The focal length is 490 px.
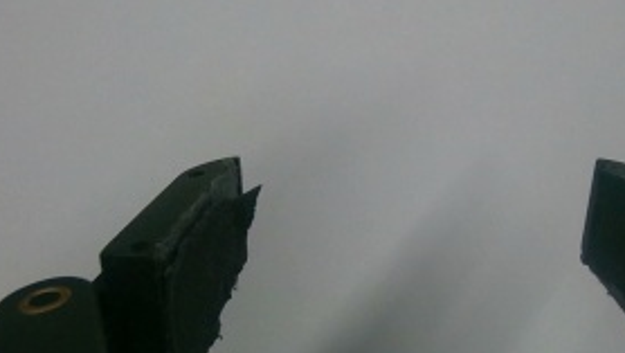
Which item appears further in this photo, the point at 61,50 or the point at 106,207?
the point at 61,50

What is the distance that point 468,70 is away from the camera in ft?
0.660

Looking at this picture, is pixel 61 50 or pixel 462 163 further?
pixel 61 50

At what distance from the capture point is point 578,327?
5.86 inches

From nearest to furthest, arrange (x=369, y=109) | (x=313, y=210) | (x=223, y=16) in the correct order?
(x=313, y=210), (x=369, y=109), (x=223, y=16)

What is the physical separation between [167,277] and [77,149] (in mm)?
131

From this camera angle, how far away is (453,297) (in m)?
0.154

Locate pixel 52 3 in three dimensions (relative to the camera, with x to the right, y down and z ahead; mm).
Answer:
(-110, -74, 218)

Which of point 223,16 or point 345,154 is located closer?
point 345,154

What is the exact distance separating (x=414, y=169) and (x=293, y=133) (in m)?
0.047

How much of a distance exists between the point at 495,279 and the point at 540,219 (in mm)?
31

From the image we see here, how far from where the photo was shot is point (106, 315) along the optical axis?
7.1cm

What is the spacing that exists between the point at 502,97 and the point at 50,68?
0.181 meters

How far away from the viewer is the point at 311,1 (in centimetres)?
22.1

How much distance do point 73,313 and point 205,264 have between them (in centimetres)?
2.0

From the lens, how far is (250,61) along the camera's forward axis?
0.203 meters

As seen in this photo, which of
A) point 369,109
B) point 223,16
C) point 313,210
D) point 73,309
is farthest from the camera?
point 223,16

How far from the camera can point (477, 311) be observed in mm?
152

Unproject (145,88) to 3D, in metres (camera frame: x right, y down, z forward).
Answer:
(-0.064, -0.034, 0.195)

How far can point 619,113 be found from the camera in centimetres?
19.1

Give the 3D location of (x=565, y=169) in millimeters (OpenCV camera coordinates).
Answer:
(98, -2, 178)

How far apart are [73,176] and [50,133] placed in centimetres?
2.1

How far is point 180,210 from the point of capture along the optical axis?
0.078 metres
